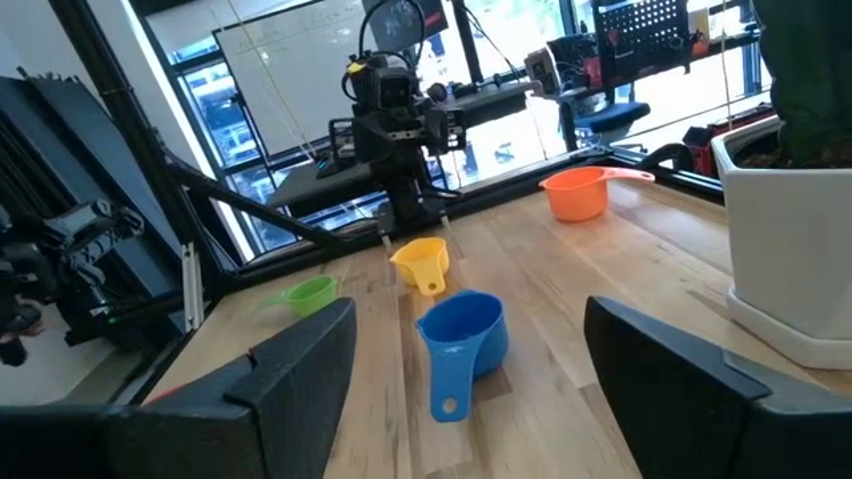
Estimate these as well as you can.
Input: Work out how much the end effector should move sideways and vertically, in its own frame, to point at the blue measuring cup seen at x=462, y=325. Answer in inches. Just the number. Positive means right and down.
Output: 0.6, 6.4
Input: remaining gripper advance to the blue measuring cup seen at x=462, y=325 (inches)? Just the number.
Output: 10.3
